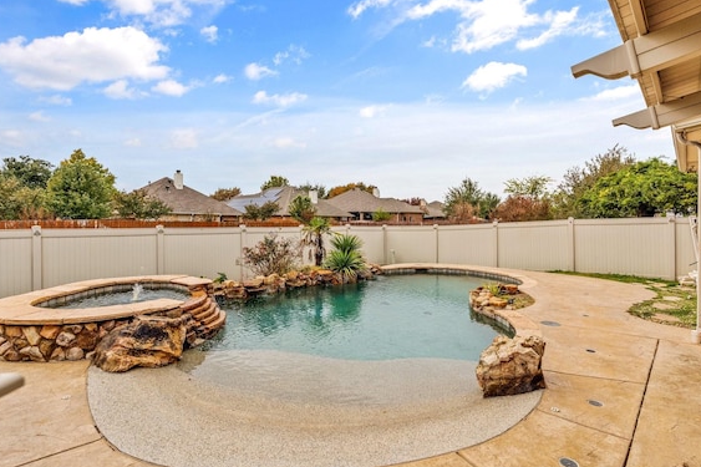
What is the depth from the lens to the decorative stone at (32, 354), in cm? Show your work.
Edge pixels: (19, 352), (43, 356)
Physical size parallel to the image plane ≈ 30.0 cm
Size in pixels = sqrt((43 - 19)^2 + (356 - 352)^2) = 24 px
Focal length ≈ 390 px
Depth = focal length * physical size / size in pixels = 390 * 30.0 / 24 = 487.5 cm
